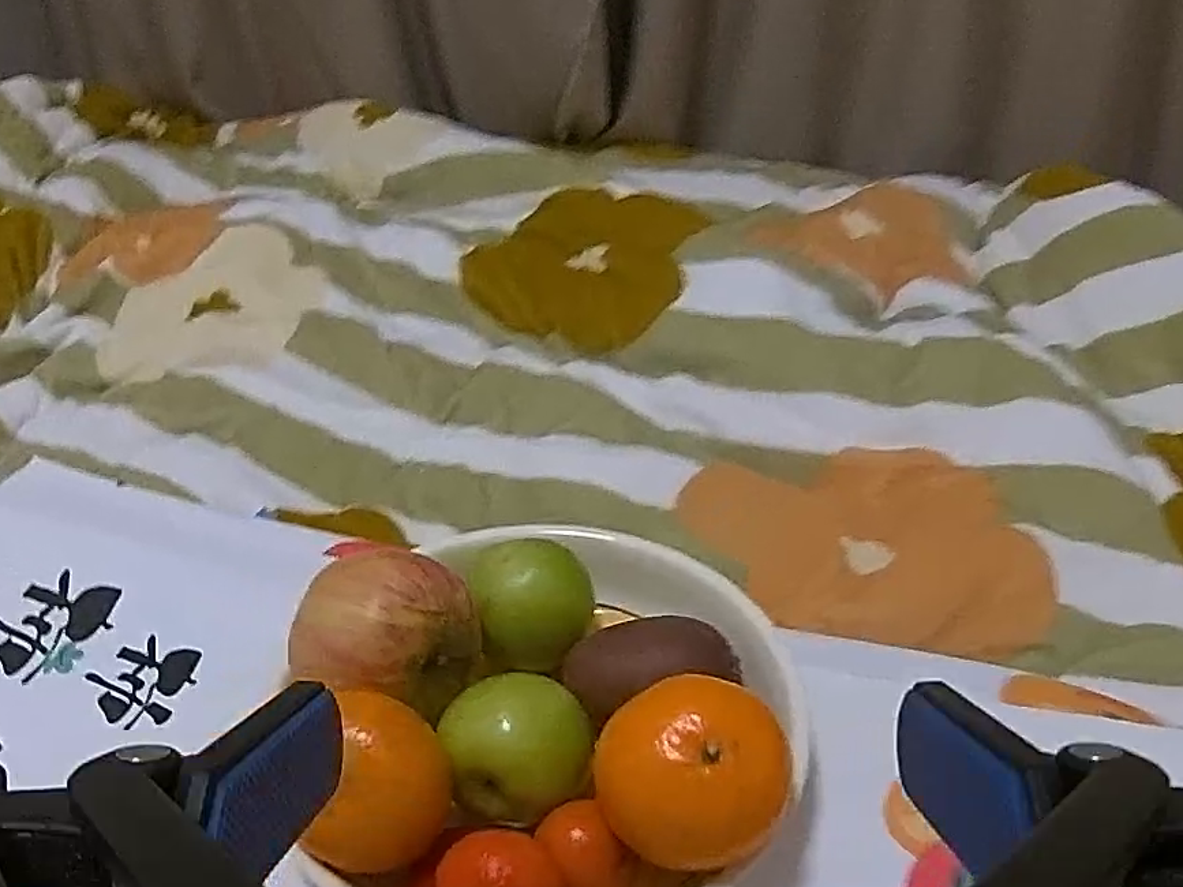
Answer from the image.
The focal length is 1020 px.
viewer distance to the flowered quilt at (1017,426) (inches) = 30.9
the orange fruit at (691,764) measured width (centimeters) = 6.0
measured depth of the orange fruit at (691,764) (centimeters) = 29.0
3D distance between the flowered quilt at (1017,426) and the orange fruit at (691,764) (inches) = 23.4
